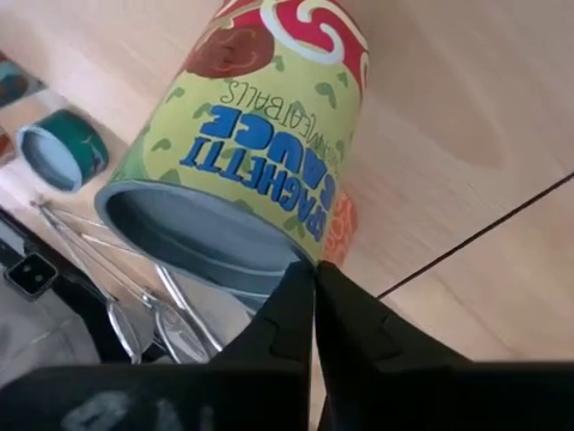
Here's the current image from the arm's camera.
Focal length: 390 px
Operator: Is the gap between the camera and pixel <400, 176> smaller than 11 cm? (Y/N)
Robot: N
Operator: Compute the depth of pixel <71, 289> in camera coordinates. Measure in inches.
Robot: Maybe 21.7 in.
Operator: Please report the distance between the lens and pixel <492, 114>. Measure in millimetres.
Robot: Somewhere near 161 mm.
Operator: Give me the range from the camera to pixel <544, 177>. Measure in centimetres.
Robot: Pixel <544, 177> sits about 17.1 cm away.
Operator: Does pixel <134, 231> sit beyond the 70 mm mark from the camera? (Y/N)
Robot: Y
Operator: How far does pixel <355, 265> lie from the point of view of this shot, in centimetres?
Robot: Around 24.6 cm.
